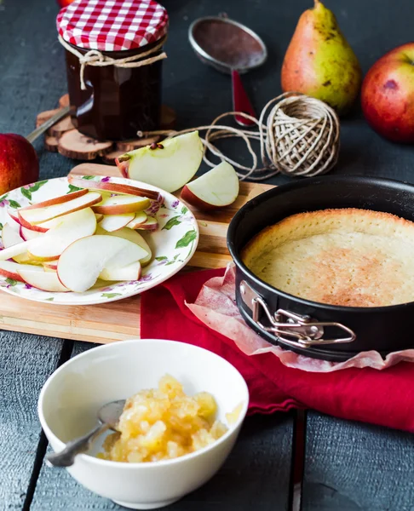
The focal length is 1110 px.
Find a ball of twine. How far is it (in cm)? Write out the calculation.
Pixel: (278, 138)
Opposite edges: (138, 134), (337, 134)
Span in pixels = 337 - 138 = 199 px
Real span: about 16.3 cm
Depth = focal length * real span / span in pixels = 1110 * 16.3 / 199 = 90.9 cm
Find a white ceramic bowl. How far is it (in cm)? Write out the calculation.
Pixel: (123, 381)
Opposite edges: (40, 416), (244, 414)
Span in pixels = sqrt((244 - 40)^2 + (416 - 414)^2) = 204 px
Real span: about 12.3 cm
Depth = focal length * real span / span in pixels = 1110 * 12.3 / 204 = 66.9 cm
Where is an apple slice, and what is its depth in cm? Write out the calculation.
Pixel: (112, 187)
Opposite edges: (67, 180), (159, 195)
Span in pixels = sqrt((159 - 67)^2 + (195 - 180)^2) = 93 px
Real span: about 6.8 cm
Depth = focal length * real span / span in pixels = 1110 * 6.8 / 93 = 81.2 cm
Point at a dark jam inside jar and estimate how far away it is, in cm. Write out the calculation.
Pixel: (115, 96)
Opposite edges: (70, 98), (160, 94)
Span in pixels = sqrt((160 - 70)^2 + (98 - 94)^2) = 90 px
Real span: about 7.5 cm
Depth = focal length * real span / span in pixels = 1110 * 7.5 / 90 = 92.5 cm
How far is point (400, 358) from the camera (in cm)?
70.3
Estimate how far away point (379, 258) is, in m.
0.75
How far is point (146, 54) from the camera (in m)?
0.89
